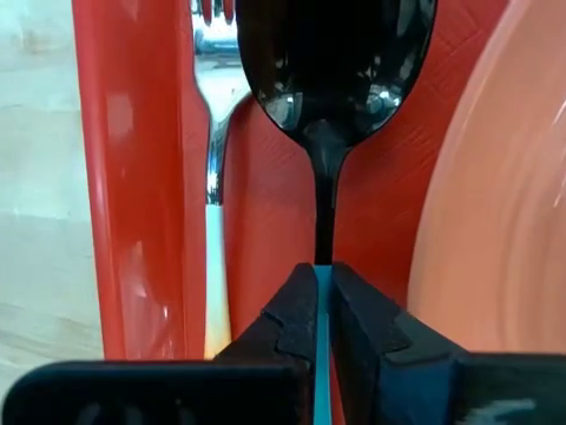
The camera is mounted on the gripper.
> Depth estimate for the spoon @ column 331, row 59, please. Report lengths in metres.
0.09 m.
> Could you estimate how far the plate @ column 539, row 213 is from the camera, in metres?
0.10 m.
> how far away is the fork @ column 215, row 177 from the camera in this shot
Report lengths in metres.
0.12 m.
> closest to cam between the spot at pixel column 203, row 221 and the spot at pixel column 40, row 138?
The spot at pixel column 203, row 221.
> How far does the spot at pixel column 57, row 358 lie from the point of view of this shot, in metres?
0.18 m.
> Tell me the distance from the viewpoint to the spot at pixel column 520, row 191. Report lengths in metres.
0.10 m.
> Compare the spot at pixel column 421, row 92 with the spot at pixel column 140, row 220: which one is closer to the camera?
The spot at pixel column 421, row 92.
